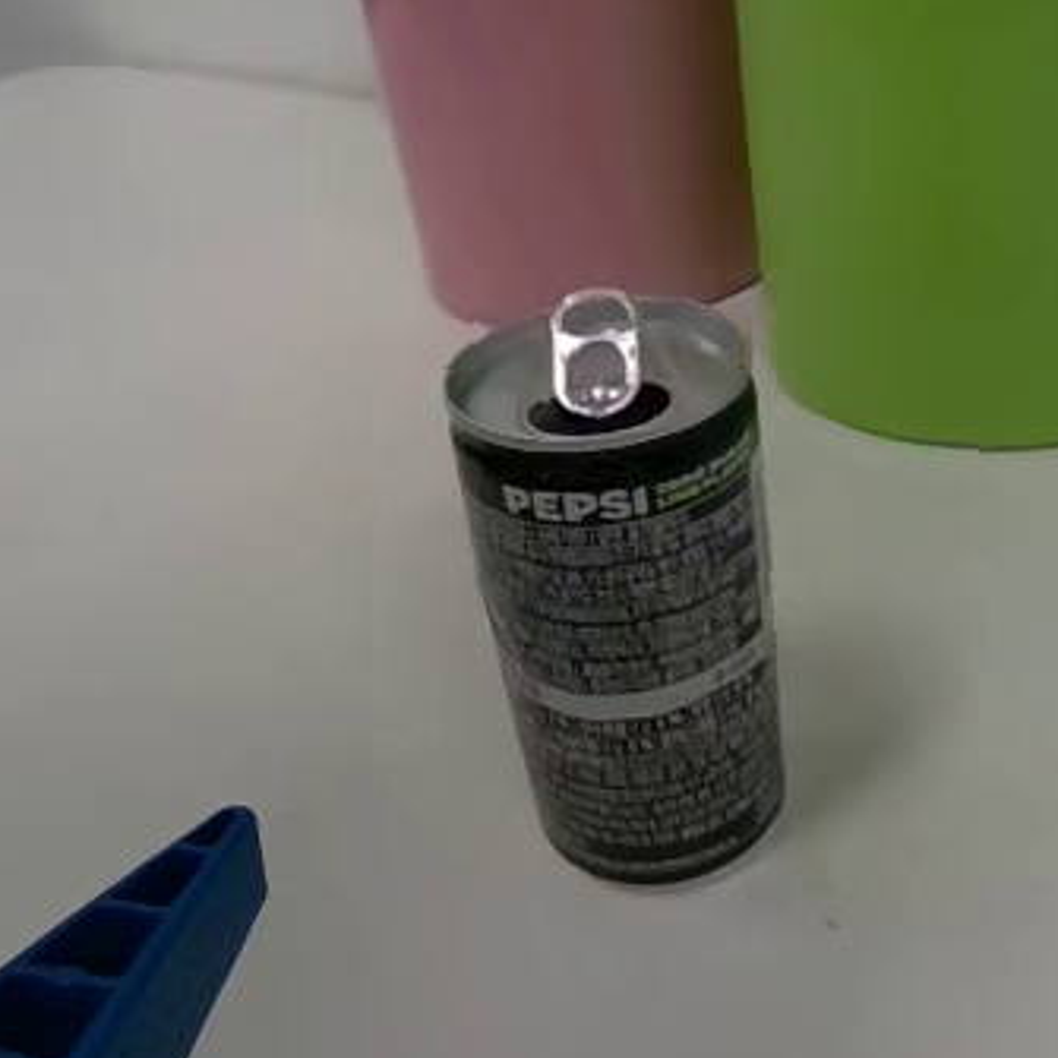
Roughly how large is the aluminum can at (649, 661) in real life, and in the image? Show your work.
True size ≈ 11.5 cm
Edges: (579, 290), (691, 877)
Size in pixels = √((691 − 579)² + (877 − 290)²) = 598 px
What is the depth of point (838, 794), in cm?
26.0
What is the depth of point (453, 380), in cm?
20.8
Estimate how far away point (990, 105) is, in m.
0.31
